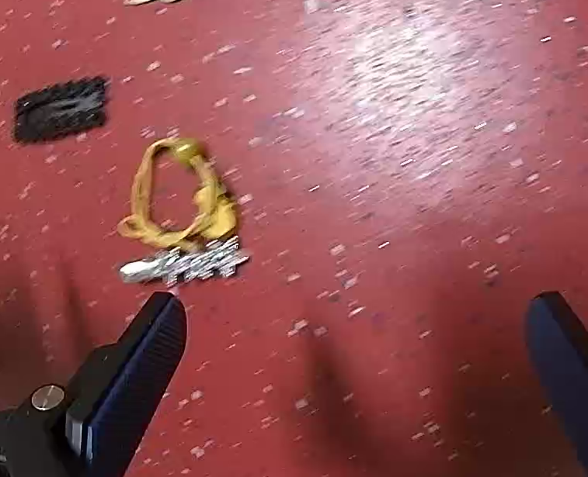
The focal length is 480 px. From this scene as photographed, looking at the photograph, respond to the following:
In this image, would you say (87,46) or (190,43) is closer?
(190,43)

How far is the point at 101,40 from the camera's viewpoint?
0.236 meters

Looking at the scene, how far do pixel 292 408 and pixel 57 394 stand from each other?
141 millimetres

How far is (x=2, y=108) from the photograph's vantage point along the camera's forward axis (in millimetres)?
272

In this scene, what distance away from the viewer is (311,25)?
193 millimetres

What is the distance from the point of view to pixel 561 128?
16.0 cm

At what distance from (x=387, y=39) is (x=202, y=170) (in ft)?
0.315

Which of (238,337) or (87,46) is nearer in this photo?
(238,337)

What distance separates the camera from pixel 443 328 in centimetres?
18.3

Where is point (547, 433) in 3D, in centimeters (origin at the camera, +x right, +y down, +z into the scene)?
(10.2, 8.7, 17.0)

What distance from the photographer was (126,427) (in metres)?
0.089

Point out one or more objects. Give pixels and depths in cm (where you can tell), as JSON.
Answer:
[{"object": "silver clip", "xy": [184, 263], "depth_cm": 21.3}, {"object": "yellow hair tie", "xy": [176, 197]}]

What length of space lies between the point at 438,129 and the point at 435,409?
116 millimetres

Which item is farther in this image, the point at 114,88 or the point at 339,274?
the point at 114,88

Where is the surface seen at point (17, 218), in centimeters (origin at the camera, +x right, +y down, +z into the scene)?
(-17.6, -0.7, 26.9)

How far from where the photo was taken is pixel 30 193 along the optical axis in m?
0.262

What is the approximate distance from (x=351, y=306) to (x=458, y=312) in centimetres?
4.4

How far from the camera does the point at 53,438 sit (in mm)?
72
